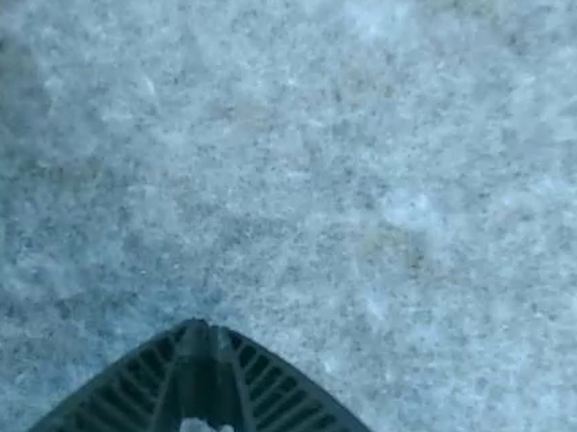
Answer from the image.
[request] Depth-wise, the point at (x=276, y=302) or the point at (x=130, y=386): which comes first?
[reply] the point at (x=130, y=386)
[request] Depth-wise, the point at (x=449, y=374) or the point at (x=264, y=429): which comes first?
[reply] the point at (x=264, y=429)
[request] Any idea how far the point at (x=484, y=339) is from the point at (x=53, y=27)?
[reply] 120 mm
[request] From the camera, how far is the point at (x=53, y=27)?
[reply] 143 mm
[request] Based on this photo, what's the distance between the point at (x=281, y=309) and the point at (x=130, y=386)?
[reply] 40 mm
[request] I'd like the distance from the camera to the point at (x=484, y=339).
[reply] 131 mm
